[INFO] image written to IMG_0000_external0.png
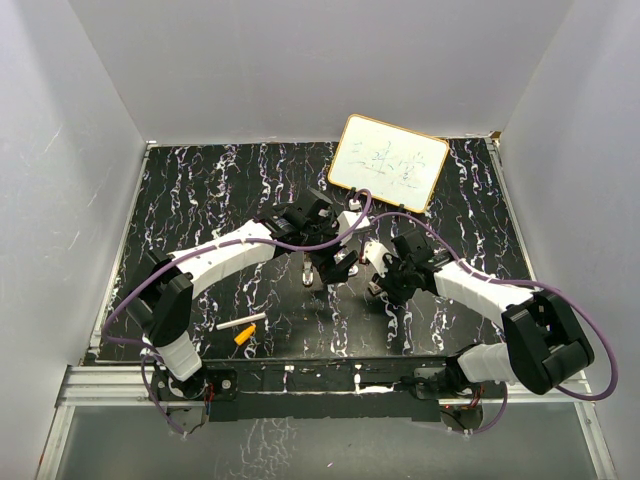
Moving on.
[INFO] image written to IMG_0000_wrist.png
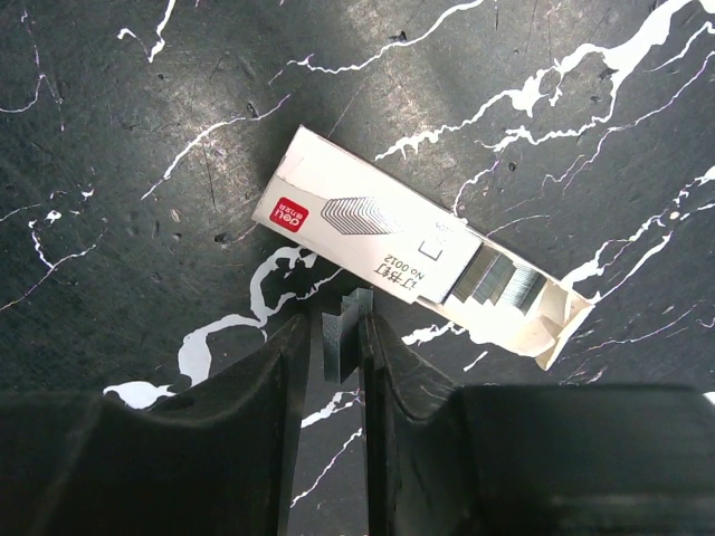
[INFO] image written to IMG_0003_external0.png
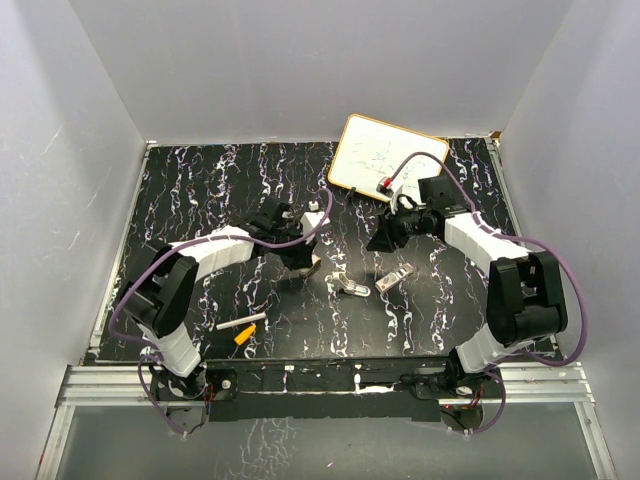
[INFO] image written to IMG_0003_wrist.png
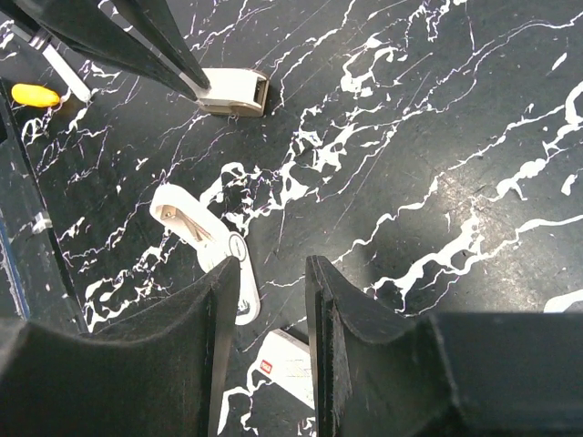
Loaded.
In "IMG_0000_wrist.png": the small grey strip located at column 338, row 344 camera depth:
14.0 centimetres
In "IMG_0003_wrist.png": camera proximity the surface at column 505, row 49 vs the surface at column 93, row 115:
the surface at column 505, row 49
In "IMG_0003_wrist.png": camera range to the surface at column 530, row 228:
19.8 centimetres
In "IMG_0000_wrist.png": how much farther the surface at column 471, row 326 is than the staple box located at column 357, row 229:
2.6 centimetres
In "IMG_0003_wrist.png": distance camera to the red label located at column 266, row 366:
23.6 centimetres
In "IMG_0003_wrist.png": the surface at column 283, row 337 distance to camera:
23.9 centimetres
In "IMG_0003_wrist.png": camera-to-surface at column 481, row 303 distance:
20.5 centimetres
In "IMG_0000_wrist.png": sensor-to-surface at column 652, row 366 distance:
17.3 centimetres
